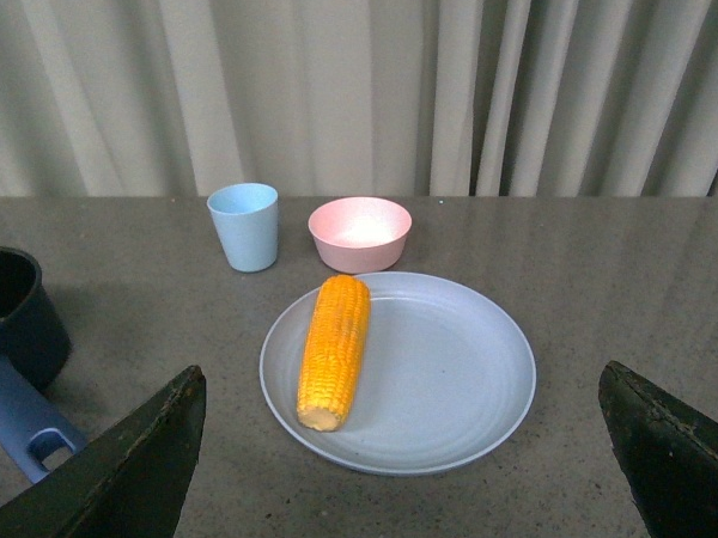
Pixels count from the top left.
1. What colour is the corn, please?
Yellow-orange
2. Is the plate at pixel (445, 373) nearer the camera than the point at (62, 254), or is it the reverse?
plate at pixel (445, 373)
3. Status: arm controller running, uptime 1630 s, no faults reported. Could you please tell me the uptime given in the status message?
1630 s
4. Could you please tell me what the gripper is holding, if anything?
The gripper isn't holding anything.
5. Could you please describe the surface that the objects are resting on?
They are on a dark, grey-brown tabletop with a speckled look.
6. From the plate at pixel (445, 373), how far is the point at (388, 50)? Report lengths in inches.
17
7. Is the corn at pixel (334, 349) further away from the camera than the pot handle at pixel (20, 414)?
yep
